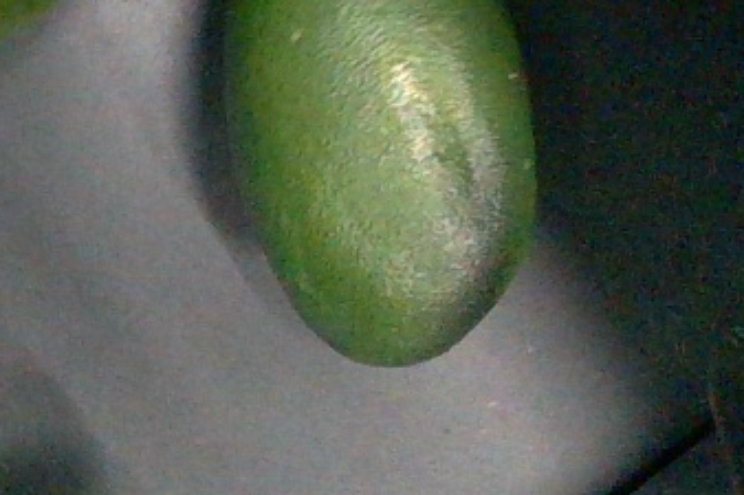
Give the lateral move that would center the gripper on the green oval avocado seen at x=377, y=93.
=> right: 0.3 in
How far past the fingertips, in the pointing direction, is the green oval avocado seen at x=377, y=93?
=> 1.9 in
